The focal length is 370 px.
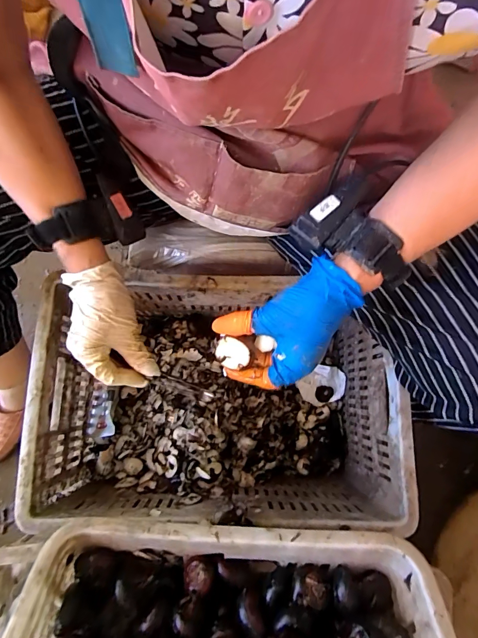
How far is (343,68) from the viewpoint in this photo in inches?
8.30

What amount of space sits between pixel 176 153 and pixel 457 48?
21.1cm

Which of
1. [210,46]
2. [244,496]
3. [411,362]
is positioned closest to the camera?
[210,46]

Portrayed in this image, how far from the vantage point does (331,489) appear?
560mm

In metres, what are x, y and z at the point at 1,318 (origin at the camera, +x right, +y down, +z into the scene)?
(-0.315, -0.001, 0.496)

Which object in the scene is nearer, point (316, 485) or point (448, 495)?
point (316, 485)

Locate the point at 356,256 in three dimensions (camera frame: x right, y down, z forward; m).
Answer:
(0.093, -0.049, 0.294)

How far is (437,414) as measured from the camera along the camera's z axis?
396mm

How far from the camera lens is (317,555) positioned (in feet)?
1.155

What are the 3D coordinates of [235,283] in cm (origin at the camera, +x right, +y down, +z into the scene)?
(-0.4, -4.7, 48.7)

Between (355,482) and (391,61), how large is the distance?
0.575 metres

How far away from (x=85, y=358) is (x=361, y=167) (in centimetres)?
31.2

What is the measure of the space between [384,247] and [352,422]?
41.6cm

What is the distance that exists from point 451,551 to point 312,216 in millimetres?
642

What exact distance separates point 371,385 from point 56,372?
1.444ft

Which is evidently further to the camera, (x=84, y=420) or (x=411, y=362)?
(x=84, y=420)

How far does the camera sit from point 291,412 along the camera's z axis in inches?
26.20

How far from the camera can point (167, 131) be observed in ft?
1.019

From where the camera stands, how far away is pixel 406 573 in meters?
0.346

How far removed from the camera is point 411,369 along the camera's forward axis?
1.321 feet

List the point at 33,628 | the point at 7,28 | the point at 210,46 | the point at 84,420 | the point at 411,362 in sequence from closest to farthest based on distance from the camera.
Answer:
the point at 210,46 → the point at 7,28 → the point at 33,628 → the point at 411,362 → the point at 84,420

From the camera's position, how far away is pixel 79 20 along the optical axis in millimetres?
241

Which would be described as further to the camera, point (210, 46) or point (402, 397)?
point (402, 397)
